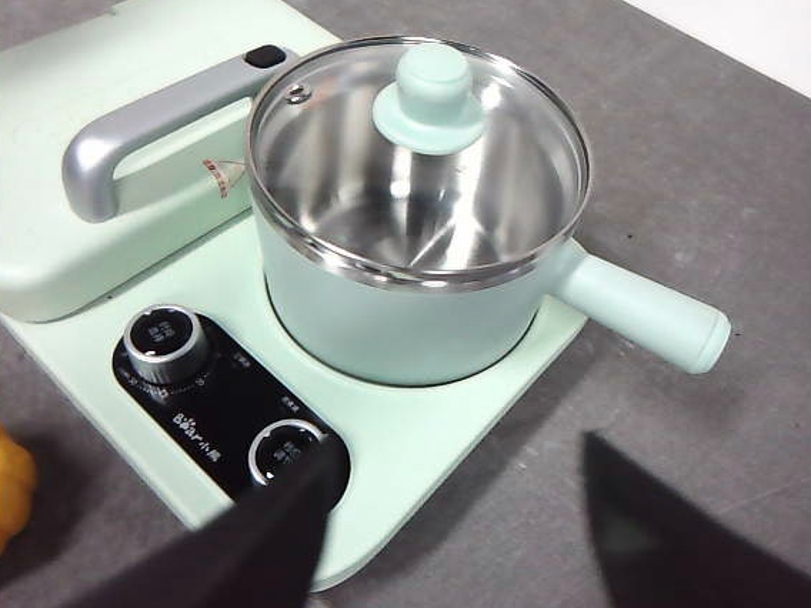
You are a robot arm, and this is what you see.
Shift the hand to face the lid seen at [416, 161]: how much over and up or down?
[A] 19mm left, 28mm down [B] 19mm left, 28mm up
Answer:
B
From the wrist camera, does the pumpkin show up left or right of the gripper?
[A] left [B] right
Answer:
A
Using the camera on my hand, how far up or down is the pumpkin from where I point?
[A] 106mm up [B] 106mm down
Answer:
B
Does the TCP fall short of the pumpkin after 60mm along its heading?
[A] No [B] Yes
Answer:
B
